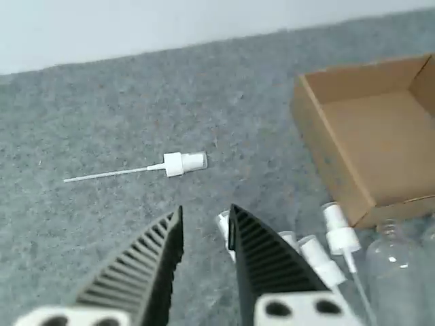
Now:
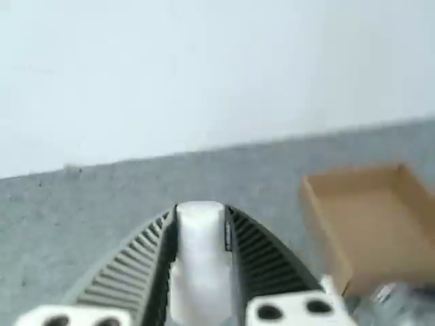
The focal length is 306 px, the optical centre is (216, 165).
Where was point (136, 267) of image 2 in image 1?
on the gripper
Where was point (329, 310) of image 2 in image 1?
on the gripper
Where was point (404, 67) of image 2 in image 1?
out of view
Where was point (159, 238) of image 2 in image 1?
on the gripper
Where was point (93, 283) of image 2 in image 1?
on the gripper
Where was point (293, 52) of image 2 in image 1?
out of view
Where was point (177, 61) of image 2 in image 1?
out of view
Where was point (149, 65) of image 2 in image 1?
out of view
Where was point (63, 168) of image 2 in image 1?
out of view
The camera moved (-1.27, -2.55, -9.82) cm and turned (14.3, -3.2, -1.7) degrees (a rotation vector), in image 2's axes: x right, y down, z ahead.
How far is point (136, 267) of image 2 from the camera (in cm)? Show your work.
In image 1: it moves with the camera, so can't triangulate
Depth ≈ 9.0 cm
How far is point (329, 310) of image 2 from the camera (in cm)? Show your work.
In image 1: it moves with the camera, so can't triangulate
Depth ≈ 7.3 cm
